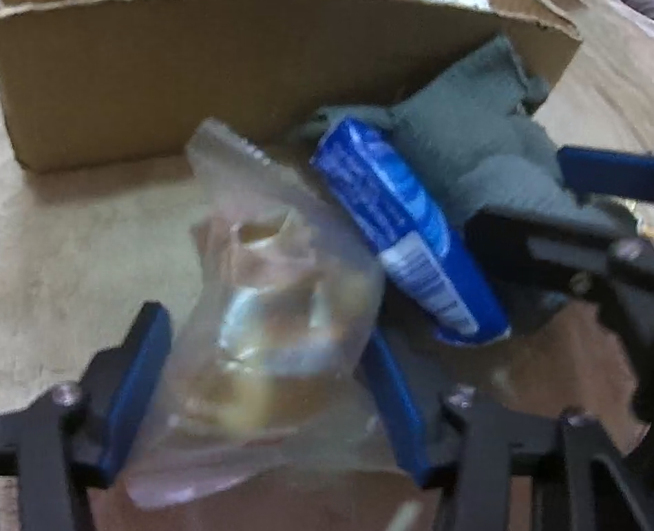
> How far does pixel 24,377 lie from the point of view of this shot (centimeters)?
Depth: 9.6 cm.
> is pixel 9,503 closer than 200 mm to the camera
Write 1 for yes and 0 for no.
1
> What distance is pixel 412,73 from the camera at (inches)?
I'd say 5.8 in.
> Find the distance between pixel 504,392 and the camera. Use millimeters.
Looks like 142 mm.
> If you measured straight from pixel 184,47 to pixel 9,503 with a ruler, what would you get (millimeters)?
Around 141 mm.
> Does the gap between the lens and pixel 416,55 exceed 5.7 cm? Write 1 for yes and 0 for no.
1
